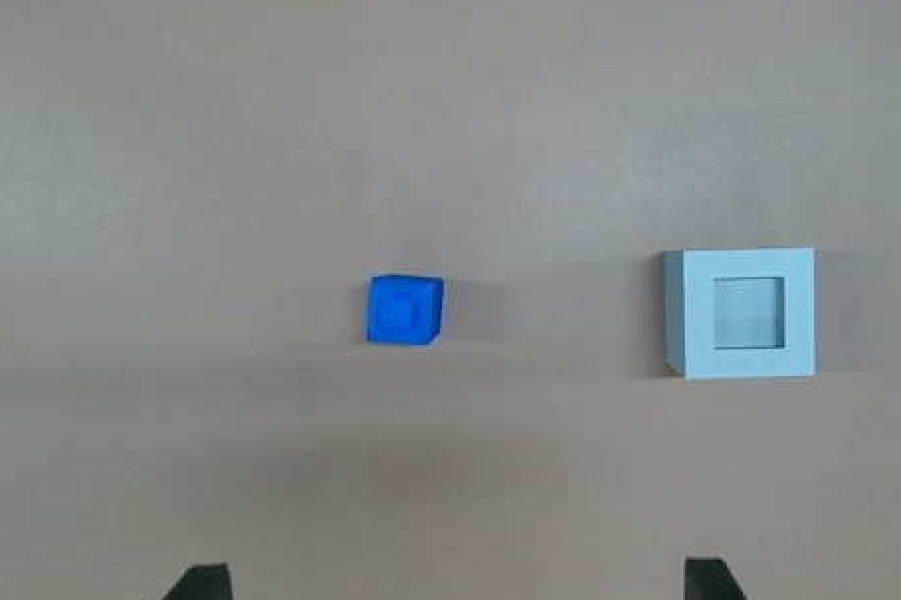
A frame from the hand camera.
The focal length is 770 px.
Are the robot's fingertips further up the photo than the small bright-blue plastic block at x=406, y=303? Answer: No.
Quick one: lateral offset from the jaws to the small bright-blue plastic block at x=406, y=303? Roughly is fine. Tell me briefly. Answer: Maybe 3 in left.
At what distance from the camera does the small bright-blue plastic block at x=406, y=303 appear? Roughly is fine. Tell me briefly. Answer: It's roughly 21 in from the lens.
